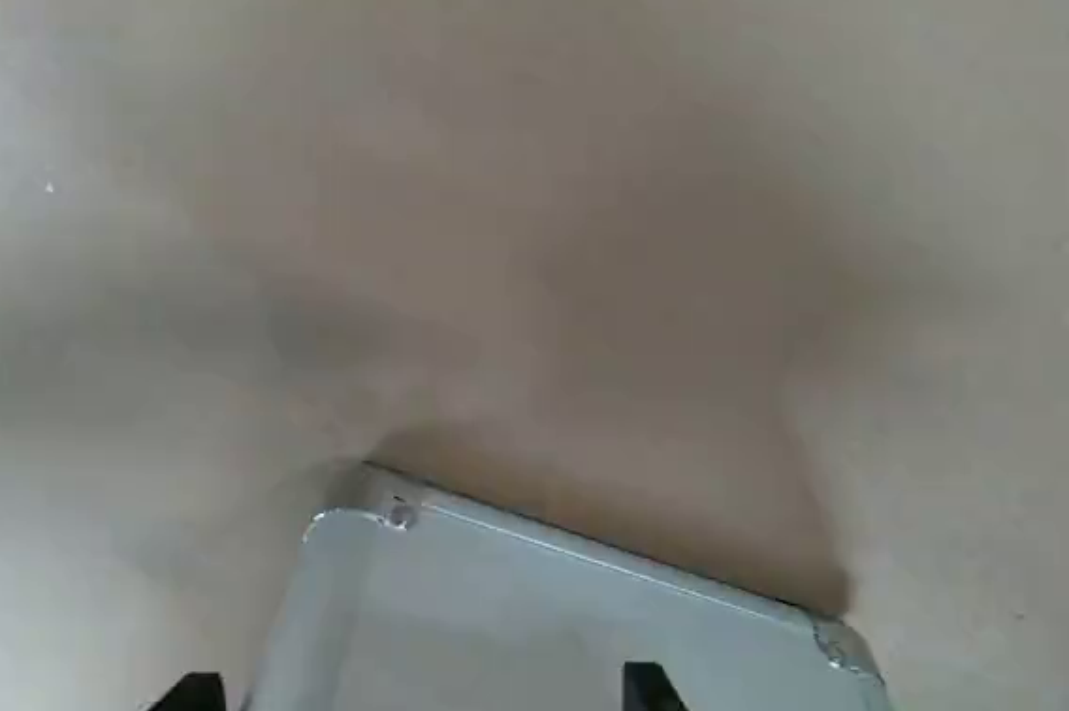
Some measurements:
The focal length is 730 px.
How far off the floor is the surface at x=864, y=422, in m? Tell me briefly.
Its height is 0.000 meters.
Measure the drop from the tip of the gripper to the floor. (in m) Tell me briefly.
The drop is 0.053 meters.
